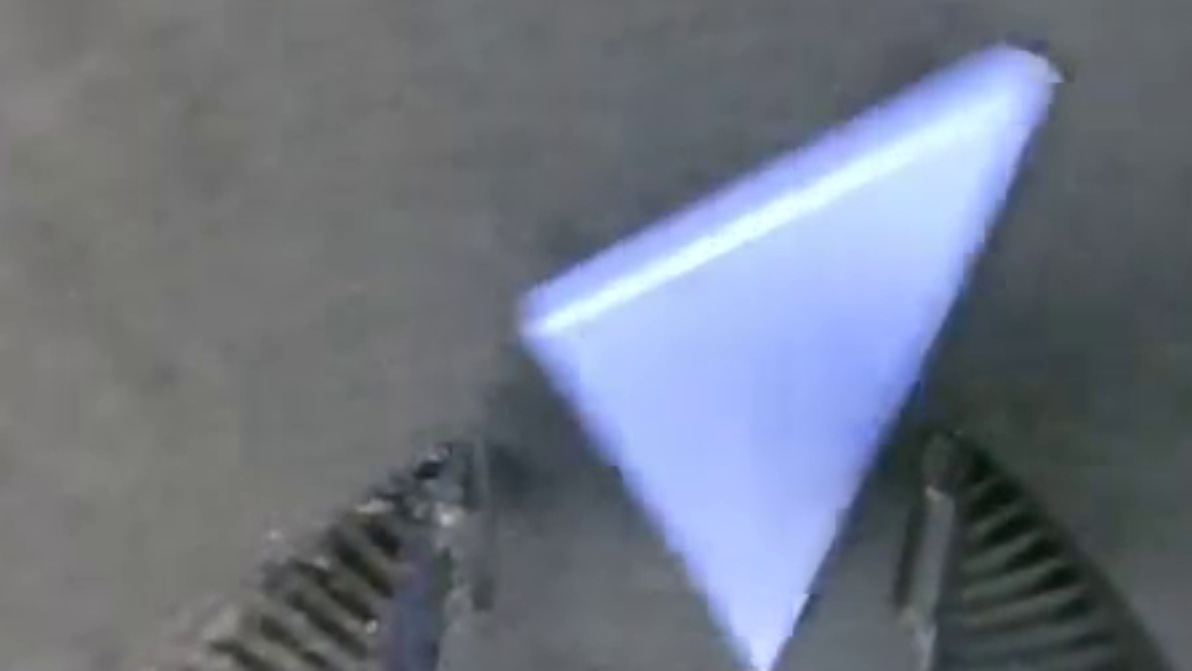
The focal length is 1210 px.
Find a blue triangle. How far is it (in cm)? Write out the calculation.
Pixel: (735, 350)
Edge pixels: (636, 234), (917, 374)
Span in pixels = sqrt((917 - 636)^2 + (374 - 234)^2) = 314 px
True span ≈ 2.9 cm
Distance = focal length * true span / span in pixels = 1210 * 2.9 / 314 = 11.2 cm
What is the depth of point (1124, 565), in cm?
12.9
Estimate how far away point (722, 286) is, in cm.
10.9
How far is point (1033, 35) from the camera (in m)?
0.104
